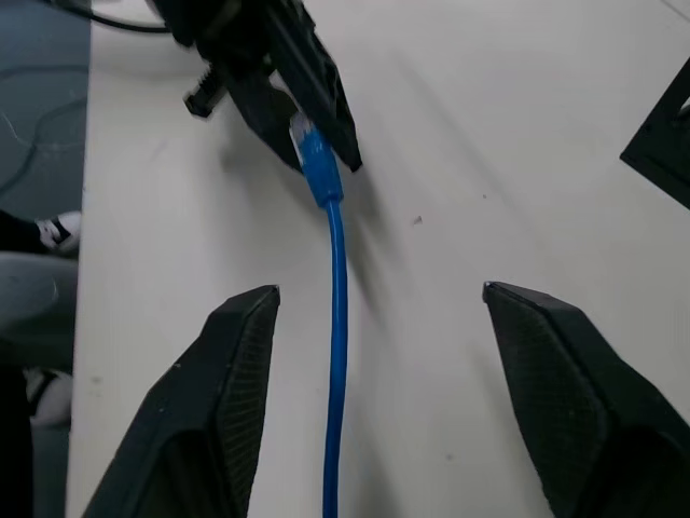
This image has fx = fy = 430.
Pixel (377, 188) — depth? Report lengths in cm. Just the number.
21.3
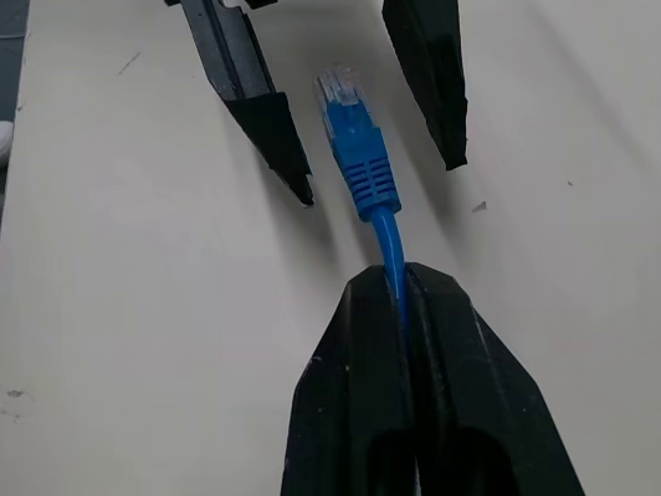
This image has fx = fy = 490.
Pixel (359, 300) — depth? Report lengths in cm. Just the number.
7.8
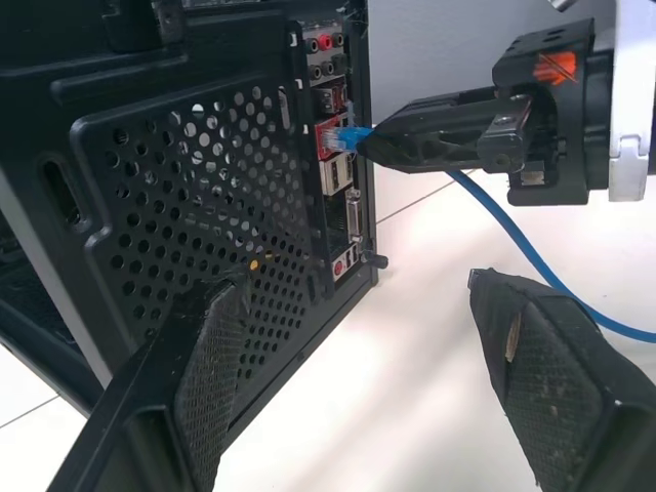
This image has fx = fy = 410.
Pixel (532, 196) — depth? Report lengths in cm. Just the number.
15.5
